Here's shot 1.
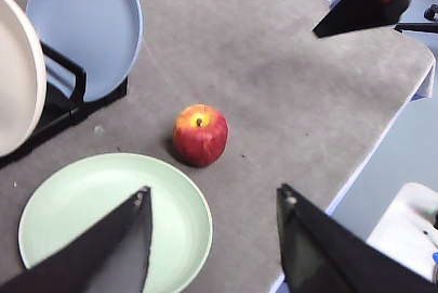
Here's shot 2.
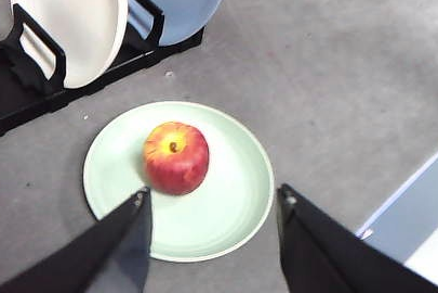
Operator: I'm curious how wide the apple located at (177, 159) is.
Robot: 0.068 meters, roughly.
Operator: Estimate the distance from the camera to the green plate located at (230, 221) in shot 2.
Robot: I'd estimate 0.513 meters.
